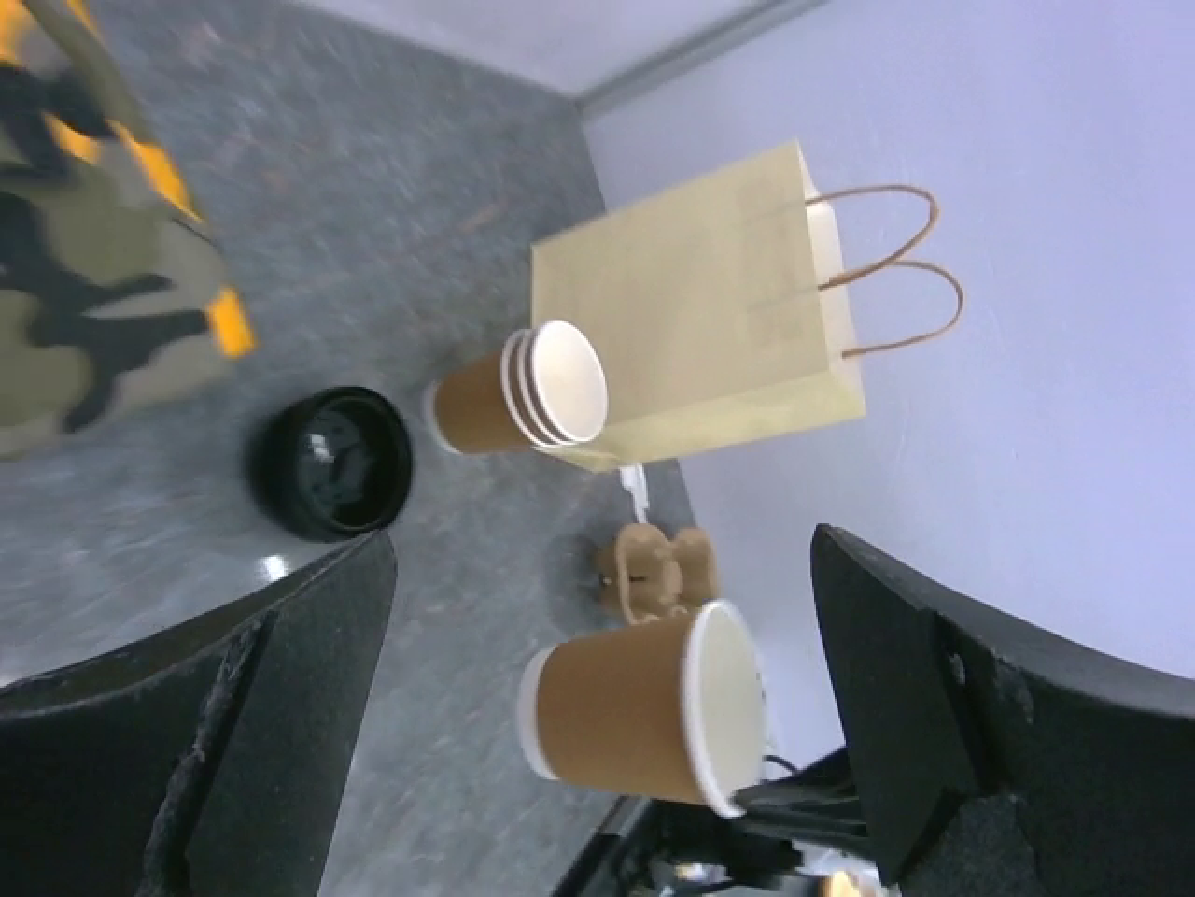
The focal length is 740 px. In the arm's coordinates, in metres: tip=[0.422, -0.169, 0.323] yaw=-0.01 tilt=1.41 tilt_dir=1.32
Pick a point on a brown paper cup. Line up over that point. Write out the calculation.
Brown paper cup: pixel (648, 709)
Going straight down, the gripper lands at: (4, 659)
Error right in the image ≈ 0.143 m
Error up in the image ≈ -0.023 m
Image right, in the arm's axes = (cos(yaw), sin(yaw)) = (cos(-0.01), sin(-0.01)) = (1.000, -0.010)
Image up, in the arm's axes = (-sin(yaw), cos(yaw)) = (0.010, 1.000)
Move = error right × image right + error up × image up = 0.143 × (1.000, -0.010) + (-0.023) × (0.010, 1.000) = (0.143, -0.024) m
Goal = tip + move = (0.422, -0.169) + (0.143, -0.024) = (0.565, -0.193) m
Length of the move = √(0.143² + (-0.024)²) = 0.145 m
Lined up already (within 0.02 m)? 0.145 ≥ 0.02, so no
